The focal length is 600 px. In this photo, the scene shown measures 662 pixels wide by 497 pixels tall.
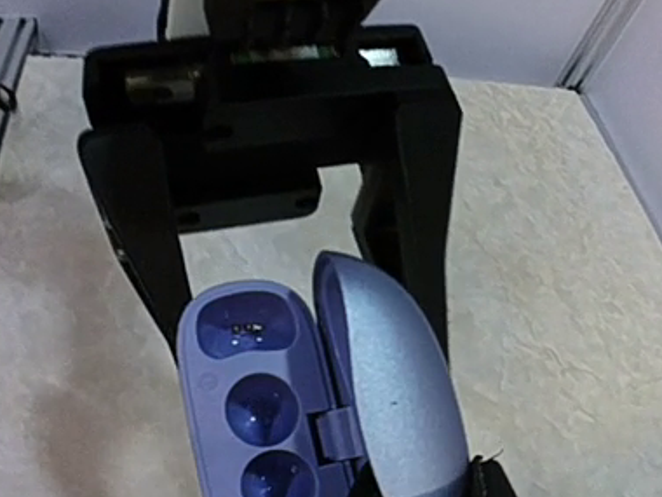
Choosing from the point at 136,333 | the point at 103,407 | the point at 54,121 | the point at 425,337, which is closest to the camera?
the point at 425,337

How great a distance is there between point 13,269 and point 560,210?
0.54 m

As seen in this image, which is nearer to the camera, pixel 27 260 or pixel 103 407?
pixel 103 407

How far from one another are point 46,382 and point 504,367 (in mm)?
366

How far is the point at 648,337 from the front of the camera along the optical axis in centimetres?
53.9

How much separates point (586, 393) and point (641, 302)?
0.474 ft

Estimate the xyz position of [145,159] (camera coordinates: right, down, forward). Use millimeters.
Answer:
(-46, -21, 140)

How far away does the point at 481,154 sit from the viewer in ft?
2.09

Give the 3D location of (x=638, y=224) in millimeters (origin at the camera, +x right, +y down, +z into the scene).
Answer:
(359, -23, 634)

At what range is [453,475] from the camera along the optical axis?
0.09 metres

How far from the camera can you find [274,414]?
10.8 cm

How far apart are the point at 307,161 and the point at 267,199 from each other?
1.8 cm

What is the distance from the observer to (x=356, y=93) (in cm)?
15.4

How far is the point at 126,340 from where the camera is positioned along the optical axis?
43.2cm

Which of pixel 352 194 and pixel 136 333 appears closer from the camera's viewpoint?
pixel 136 333

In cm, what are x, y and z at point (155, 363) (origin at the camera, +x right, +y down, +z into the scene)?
(-13.1, 8.7, 42.9)

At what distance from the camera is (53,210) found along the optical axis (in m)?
0.48

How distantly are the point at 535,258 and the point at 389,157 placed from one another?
0.45 m

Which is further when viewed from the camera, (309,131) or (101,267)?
(101,267)

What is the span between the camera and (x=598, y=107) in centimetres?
76.1

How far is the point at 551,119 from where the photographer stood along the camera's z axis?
0.71m

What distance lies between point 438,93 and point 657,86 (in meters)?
0.64

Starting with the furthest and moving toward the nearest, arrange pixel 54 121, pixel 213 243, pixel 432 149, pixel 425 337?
1. pixel 54 121
2. pixel 213 243
3. pixel 432 149
4. pixel 425 337
